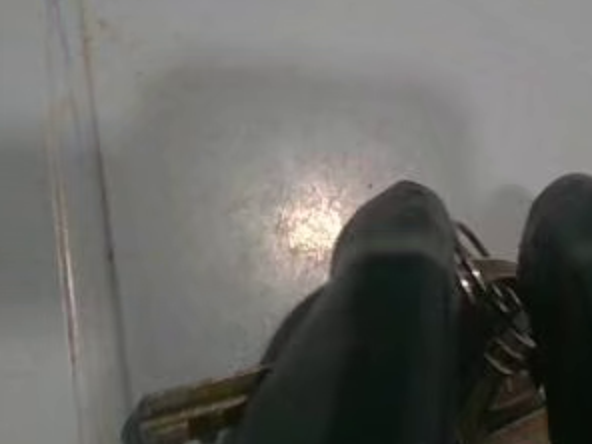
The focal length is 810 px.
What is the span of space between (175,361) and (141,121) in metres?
0.035

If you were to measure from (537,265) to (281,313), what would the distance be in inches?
1.45

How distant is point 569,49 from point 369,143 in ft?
0.162

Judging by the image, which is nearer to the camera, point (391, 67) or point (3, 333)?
point (3, 333)

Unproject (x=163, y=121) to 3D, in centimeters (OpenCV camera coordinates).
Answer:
(-1.8, -1.4, 11.8)

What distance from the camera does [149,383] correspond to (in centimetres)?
10.1

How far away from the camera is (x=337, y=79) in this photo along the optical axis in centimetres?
12.9

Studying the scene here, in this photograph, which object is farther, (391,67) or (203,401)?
(391,67)

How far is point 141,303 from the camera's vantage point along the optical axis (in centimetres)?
10.5

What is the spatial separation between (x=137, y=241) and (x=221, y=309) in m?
0.014

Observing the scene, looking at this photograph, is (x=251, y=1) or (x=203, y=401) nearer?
(x=203, y=401)

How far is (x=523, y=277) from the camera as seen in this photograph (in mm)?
88

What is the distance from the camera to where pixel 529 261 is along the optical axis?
0.087 m

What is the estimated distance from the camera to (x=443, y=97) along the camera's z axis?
0.132m

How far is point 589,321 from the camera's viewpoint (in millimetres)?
71

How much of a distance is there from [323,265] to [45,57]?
4.8 centimetres

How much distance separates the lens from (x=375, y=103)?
0.129 m

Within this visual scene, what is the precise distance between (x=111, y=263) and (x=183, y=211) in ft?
0.038

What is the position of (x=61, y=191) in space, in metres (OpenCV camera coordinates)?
(-0.030, -0.004, 0.110)

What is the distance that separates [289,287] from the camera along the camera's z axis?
11.1 cm

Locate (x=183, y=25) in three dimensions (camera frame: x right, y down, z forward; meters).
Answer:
(-0.017, -0.030, 0.127)
